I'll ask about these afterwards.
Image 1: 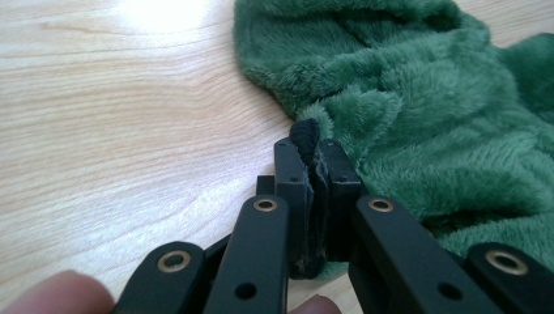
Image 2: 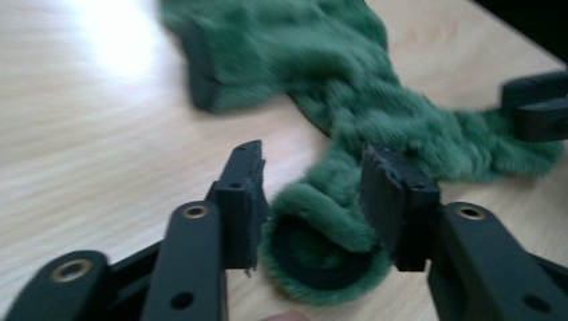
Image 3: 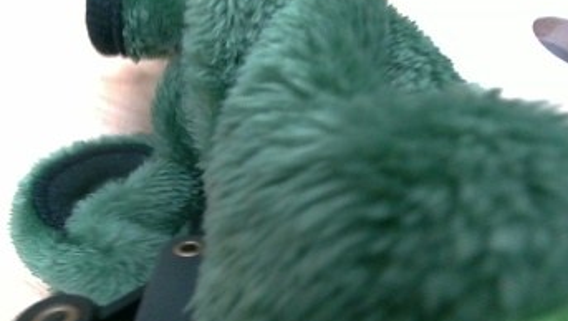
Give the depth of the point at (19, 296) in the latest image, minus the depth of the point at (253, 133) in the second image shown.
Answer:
-8.0 centimeters
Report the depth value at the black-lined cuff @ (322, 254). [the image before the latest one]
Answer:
Approx. 13.2 centimeters
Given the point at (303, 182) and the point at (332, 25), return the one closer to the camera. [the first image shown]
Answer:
The point at (303, 182)
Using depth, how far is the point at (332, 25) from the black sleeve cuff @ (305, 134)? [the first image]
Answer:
Approx. 7.9 centimeters
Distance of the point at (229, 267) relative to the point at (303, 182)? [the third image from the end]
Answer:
Approx. 3.3 centimeters
